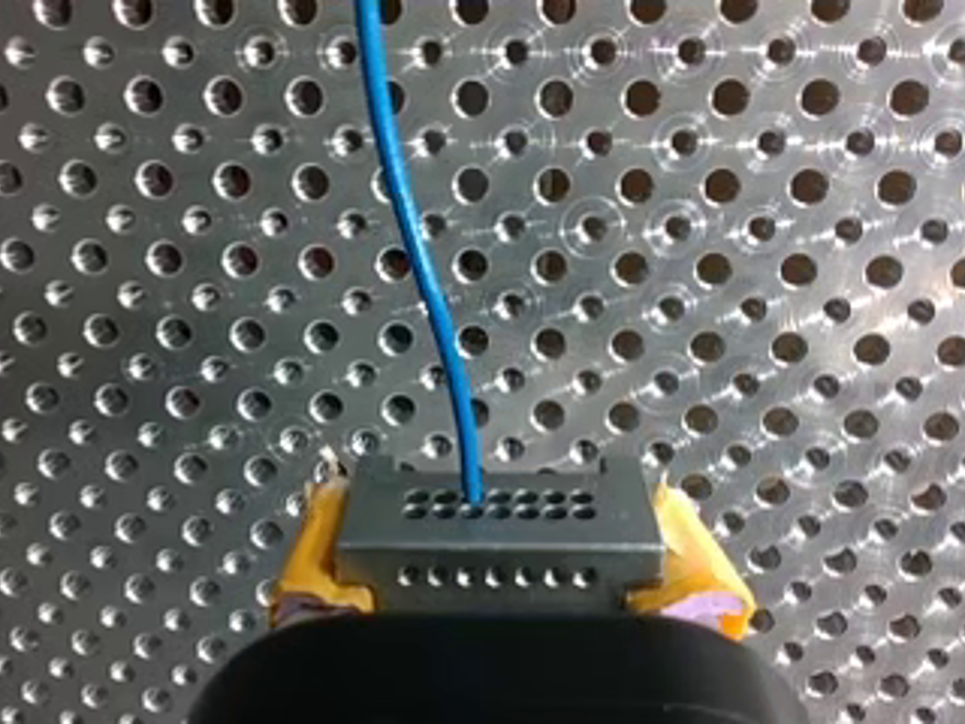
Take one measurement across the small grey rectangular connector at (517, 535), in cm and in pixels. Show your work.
True size ≈ 4.1 cm
Endpoints: (339, 535), (658, 535)
Size in pixels = 658 - 339 = 319 px
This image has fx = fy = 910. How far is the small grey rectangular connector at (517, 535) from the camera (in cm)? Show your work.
Depth = focal length × true size / size in pixels = 910 × 4.1 / 319 = 11.7 cm
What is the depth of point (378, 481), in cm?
12.6
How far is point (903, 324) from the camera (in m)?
0.226
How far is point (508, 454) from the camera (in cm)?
24.9
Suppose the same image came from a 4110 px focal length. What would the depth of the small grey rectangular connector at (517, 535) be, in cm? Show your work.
Depth = focal length × true size / size in pixels = 4110 × 4.1 / 319 = 52.8 cm
